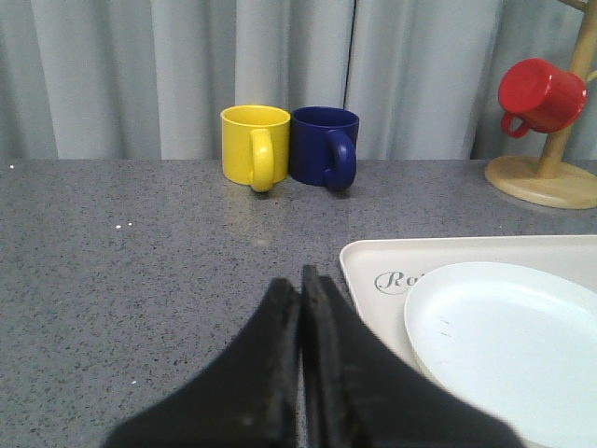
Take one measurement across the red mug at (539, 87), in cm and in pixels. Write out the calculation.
Physical size: about 8.8 cm
Edges: (535, 57), (547, 132)
Size in the image = sqrt((547 - 535)^2 + (132 - 57)^2) = 76 px
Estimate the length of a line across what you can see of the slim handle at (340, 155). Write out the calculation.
Physical size: about 6.9 cm
Edges: (338, 189), (343, 133)
Size in the image = sqrt((343 - 338)^2 + (189 - 133)^2) = 56 px
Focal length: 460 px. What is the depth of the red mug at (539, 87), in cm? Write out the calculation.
Distance = focal length * physical size / size in the image = 460 * 8.8 / 76 = 53.3 cm
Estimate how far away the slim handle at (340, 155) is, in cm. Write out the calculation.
Distance = focal length * physical size / size in the image = 460 * 6.9 / 56 = 56.7 cm
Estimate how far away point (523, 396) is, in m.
0.307
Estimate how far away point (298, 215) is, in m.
0.519
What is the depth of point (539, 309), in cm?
38.4
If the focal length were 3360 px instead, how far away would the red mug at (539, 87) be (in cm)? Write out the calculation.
Distance = focal length * physical size / size in the image = 3360 * 8.8 / 76 = 389.1 cm
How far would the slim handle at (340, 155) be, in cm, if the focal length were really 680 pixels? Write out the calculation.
Distance = focal length * physical size / size in the image = 680 * 6.9 / 56 = 83.8 cm
